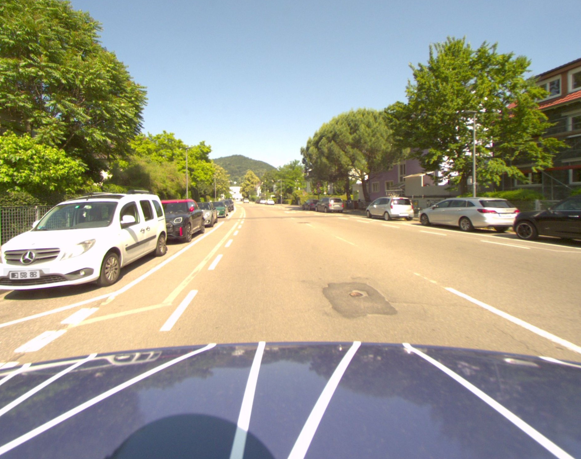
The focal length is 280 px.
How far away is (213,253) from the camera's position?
8.78m

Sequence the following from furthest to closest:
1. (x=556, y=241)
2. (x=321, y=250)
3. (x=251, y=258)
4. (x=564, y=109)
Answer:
(x=564, y=109) > (x=556, y=241) > (x=321, y=250) > (x=251, y=258)

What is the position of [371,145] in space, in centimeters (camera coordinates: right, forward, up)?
(739, 2679, 794)

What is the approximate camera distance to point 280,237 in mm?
11992

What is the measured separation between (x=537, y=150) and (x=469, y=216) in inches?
344

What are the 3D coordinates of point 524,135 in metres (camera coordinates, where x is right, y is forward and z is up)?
(13.19, 17.13, 5.48)

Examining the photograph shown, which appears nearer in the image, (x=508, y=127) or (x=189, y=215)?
(x=189, y=215)

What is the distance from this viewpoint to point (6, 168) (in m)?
8.11

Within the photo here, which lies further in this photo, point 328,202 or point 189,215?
point 328,202

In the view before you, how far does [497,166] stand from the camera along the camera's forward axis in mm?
16757

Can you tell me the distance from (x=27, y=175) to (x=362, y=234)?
12.7m

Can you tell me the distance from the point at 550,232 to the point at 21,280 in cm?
1354

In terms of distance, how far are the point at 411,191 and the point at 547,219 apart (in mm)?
22193

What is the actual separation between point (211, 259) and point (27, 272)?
13.7 feet

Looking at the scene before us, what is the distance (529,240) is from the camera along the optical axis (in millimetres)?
10378

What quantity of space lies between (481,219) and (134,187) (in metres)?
19.2

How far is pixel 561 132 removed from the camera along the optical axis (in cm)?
1893

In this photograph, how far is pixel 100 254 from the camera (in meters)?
4.72

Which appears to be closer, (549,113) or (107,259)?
(107,259)

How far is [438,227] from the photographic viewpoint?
50.3 feet

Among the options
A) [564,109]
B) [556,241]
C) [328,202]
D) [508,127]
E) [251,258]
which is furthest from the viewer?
[328,202]

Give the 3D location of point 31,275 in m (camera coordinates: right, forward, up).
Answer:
(-4.09, 4.11, -0.73)

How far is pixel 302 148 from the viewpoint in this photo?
37.4 m
